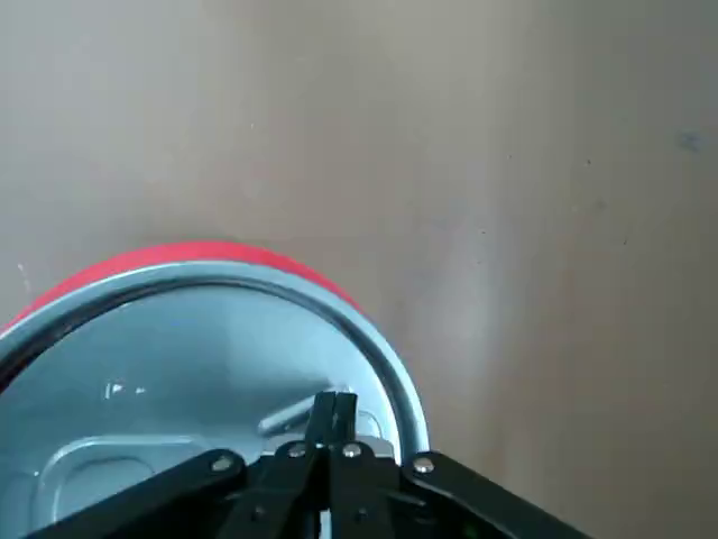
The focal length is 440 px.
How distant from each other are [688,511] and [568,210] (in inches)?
15.74

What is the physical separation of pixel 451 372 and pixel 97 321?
0.32m

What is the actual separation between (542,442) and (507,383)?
0.08m

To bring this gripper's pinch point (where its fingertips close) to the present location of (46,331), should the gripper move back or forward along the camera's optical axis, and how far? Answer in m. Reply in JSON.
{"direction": "back", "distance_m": 0.018}

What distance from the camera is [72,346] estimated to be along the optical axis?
14.5 centimetres

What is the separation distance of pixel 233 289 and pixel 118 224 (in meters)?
0.21

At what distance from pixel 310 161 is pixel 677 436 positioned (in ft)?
1.73

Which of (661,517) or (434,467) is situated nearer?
(434,467)

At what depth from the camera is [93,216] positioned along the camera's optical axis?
309 millimetres

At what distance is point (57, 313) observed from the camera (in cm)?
13.6

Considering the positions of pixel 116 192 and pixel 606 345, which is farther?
pixel 606 345

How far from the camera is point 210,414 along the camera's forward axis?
168mm

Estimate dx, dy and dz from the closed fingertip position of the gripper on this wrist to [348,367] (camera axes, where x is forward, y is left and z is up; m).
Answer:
(0.018, -0.003, 0.014)

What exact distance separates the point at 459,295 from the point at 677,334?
30.0cm

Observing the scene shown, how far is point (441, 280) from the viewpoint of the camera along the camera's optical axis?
403 millimetres

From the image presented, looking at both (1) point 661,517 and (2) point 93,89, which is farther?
(1) point 661,517

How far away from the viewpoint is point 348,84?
0.37 m

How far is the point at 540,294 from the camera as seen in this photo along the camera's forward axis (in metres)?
0.44

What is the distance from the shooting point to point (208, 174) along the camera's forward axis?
33.3 centimetres

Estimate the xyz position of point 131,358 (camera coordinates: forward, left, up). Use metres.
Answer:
(0.155, 0.082, -0.030)

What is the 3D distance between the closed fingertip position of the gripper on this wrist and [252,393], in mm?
37

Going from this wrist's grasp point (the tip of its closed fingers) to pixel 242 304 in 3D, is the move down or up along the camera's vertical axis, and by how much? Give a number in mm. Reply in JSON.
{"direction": "up", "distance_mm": 40}

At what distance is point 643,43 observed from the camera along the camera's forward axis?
479 mm

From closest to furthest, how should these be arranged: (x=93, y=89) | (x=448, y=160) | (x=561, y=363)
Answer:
(x=93, y=89)
(x=448, y=160)
(x=561, y=363)

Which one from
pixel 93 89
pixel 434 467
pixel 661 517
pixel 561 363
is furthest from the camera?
pixel 661 517

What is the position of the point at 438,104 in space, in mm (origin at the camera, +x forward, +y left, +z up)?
(397, -71, 156)

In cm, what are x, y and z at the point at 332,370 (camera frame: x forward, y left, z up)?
(17.3, 1.1, -3.7)
